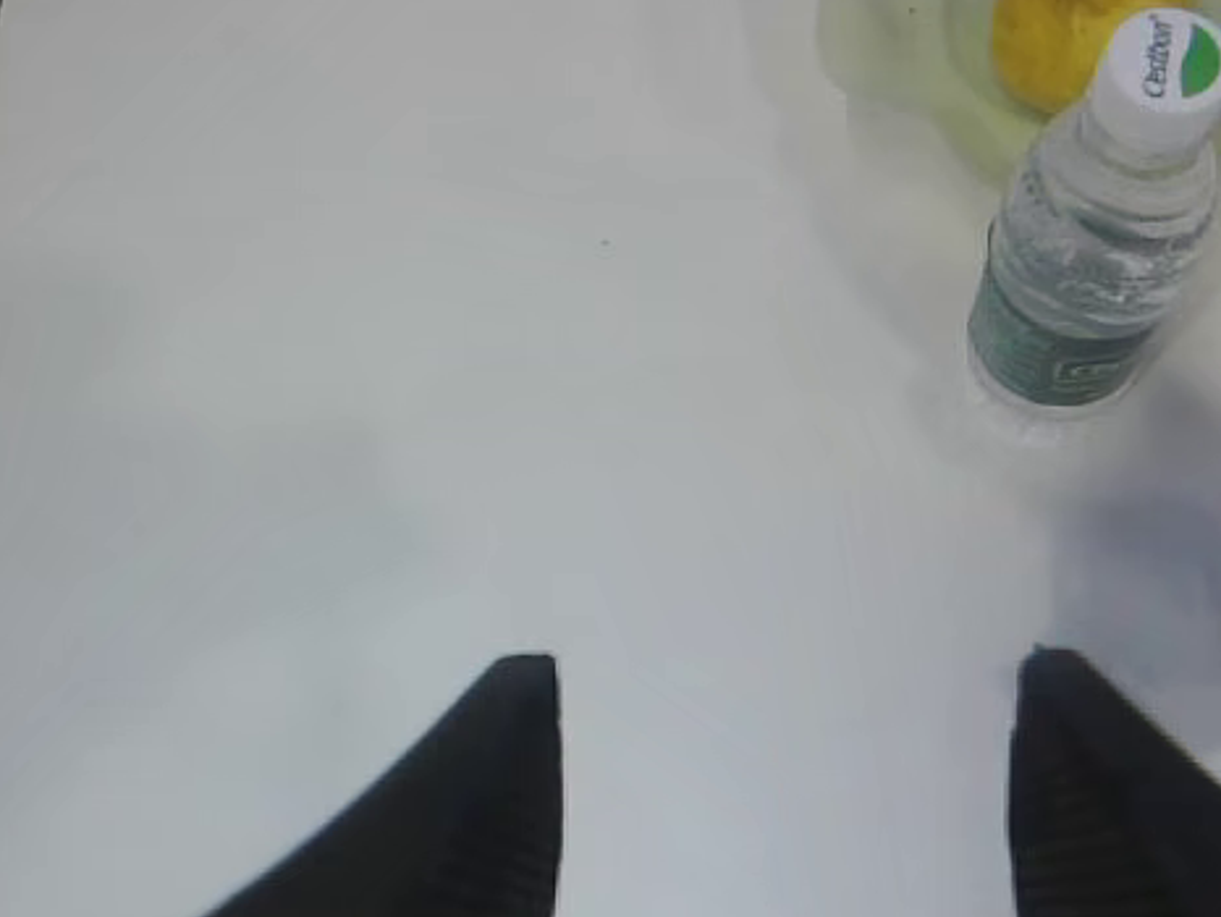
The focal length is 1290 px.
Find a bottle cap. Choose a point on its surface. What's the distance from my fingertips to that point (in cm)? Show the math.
Where the fingertips would meet: at (788, 745), depth ≈ 12.0 cm
Bottle cap: at (1162, 87), depth ≈ 30.5 cm
Ahead = object depth − fingertip depth = 30.5 − 12.0 = 18.5 cm
Right of the fingertips ≈ 9.1 cm
Down from the fingertips ≈ -10.7 cm
Total distance = √(ahead² + right² + down²) = √(18.5² + 9.1² + (-10.7)²) = 23.2 cm
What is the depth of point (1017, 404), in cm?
44.6
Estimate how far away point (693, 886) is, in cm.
40.7
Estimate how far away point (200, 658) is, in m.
0.44
